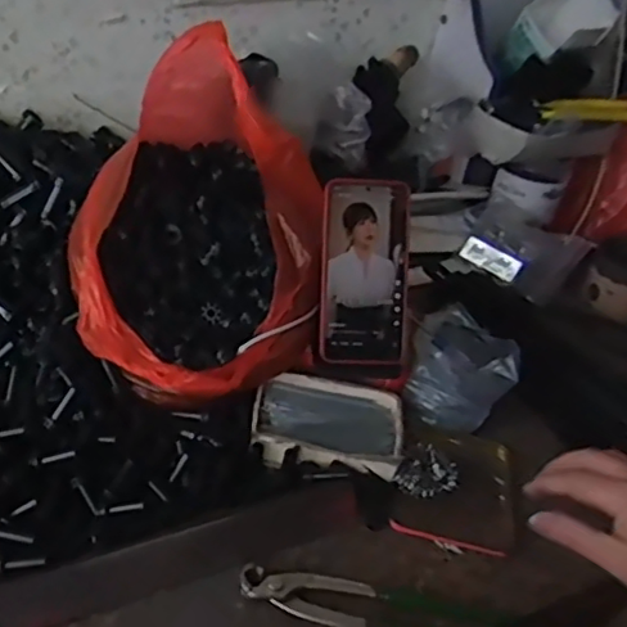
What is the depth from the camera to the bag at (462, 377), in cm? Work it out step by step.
Opposite edges: (486, 330), (423, 422)
Actual span across the view ≈ 10.7 cm
Span in pixels = √((486 - 423)² + (422 - 330)²) = 112 px
Focal length ≈ 730 px
Depth = focal length · actual span / span in pixels = 730 · 10.7 / 112 = 69.7 cm
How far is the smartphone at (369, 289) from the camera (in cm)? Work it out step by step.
Opposite edges: (364, 179), (364, 366)
Actual span across the view ≈ 16.7 cm
Span in pixels = 366 - 179 = 187 px
Depth = focal length · actual span / span in pixels = 730 · 16.7 / 187 = 65.2 cm
